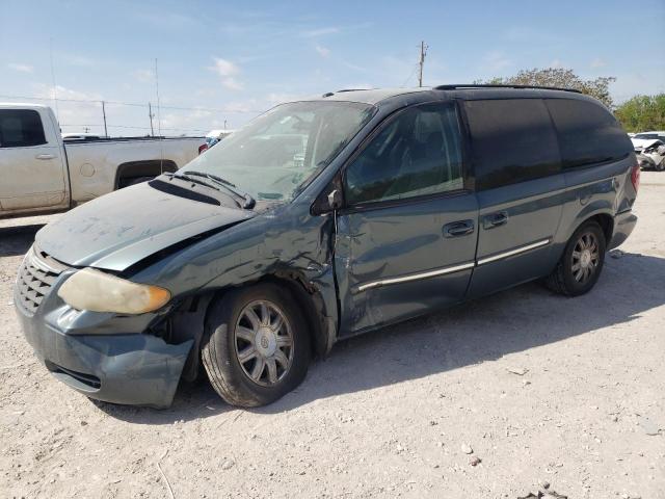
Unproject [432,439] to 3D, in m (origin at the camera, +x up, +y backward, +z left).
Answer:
(-1.00, -2.95, -0.53)

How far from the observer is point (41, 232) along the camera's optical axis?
354 cm

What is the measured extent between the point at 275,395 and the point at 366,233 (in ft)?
3.64

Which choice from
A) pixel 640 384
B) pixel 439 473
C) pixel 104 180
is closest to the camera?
pixel 439 473

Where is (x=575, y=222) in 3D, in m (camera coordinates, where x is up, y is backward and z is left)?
(0.23, -4.83, -2.09)

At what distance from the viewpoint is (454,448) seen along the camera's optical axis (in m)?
2.87

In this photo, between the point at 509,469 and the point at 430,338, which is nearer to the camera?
the point at 509,469

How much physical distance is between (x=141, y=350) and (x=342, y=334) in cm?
124

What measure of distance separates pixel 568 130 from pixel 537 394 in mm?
2502

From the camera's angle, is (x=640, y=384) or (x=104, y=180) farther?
(x=104, y=180)

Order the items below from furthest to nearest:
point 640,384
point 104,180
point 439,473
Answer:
point 104,180 → point 640,384 → point 439,473

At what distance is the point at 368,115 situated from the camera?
368cm

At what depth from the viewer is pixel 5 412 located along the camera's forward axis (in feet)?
10.3

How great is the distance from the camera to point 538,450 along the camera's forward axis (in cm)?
287

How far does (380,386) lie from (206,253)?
1378mm

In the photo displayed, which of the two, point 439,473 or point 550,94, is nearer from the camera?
point 439,473

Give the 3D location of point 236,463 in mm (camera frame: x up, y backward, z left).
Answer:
(-1033, -2713, 465)

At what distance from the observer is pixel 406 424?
3064 mm

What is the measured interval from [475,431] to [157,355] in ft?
5.68

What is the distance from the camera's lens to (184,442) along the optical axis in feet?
9.43

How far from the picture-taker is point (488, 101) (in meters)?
4.34

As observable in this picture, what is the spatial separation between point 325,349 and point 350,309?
0.29 metres

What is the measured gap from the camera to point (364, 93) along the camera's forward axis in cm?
416
